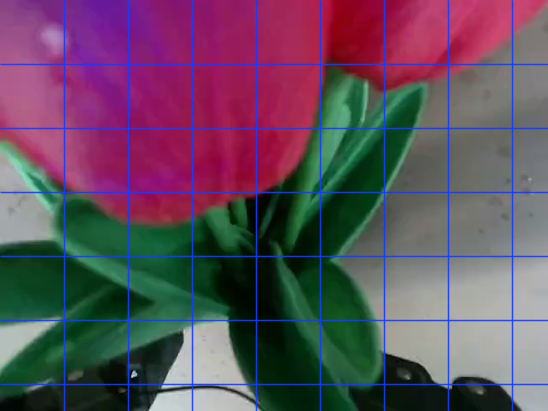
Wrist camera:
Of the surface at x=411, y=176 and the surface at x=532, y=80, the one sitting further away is the surface at x=411, y=176.
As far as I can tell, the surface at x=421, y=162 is 13.8 cm from the camera.
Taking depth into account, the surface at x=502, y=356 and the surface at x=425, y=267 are 12.7 cm apart.
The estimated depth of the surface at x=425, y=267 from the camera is 17.9 cm.
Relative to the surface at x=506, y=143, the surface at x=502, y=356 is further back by 10.8 cm.
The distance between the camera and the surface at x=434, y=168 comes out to 14.0 cm.
